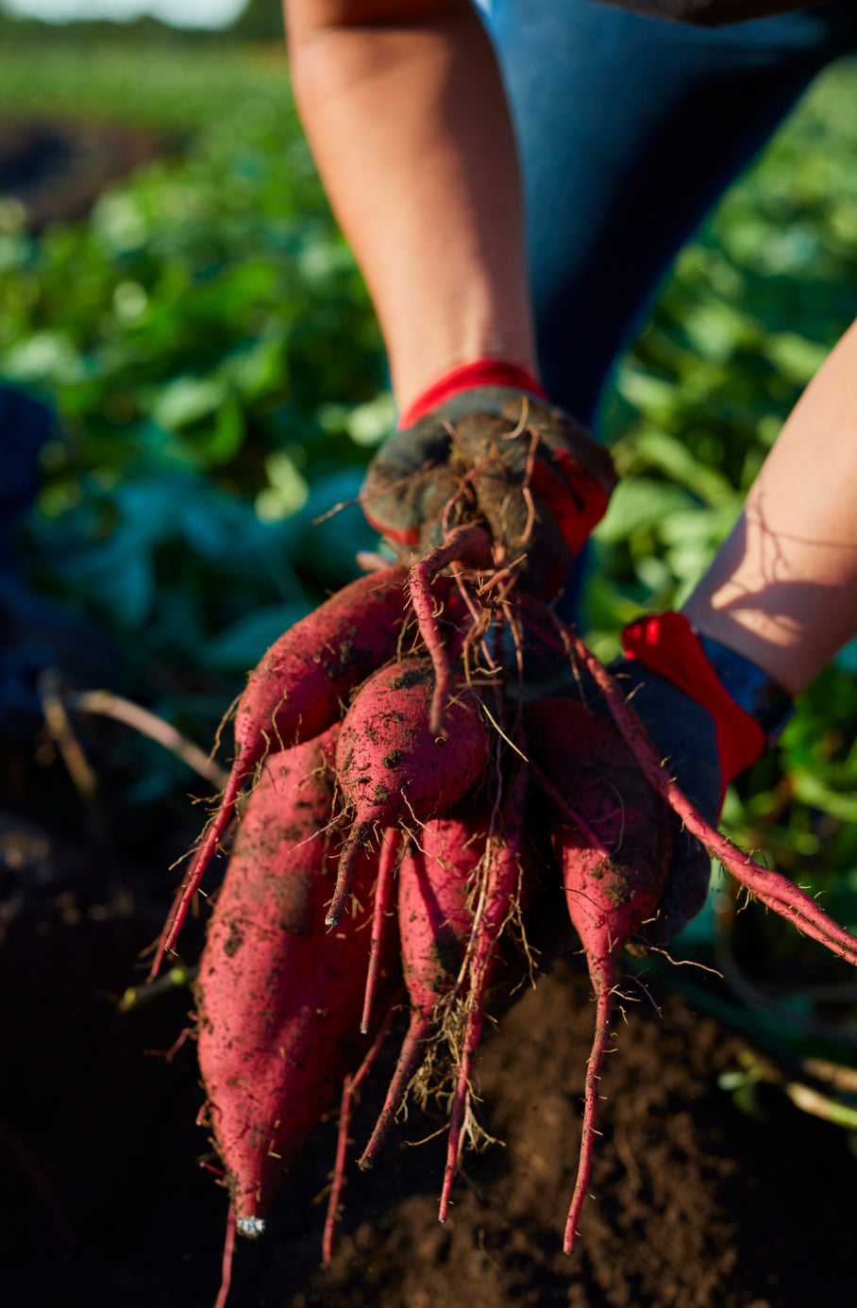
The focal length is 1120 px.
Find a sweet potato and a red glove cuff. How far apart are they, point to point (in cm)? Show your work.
Sweet potato: pixel (599, 867), depth ≈ 43.7 cm
Red glove cuff: pixel (698, 684), depth ≈ 48.8 cm
Difference in the image plane ≈ 8.7 cm
Depth difference = 48.8 - 43.7 = 5.1 cm
Total distance = √(difference in the image plane² + depth difference²) = √(8.7² + 5.1²) = 10.1 cm
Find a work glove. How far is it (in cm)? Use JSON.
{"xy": [697, 735], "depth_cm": 47.6}
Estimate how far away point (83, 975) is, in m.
0.599
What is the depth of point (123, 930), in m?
0.622
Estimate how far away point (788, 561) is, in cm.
47.3
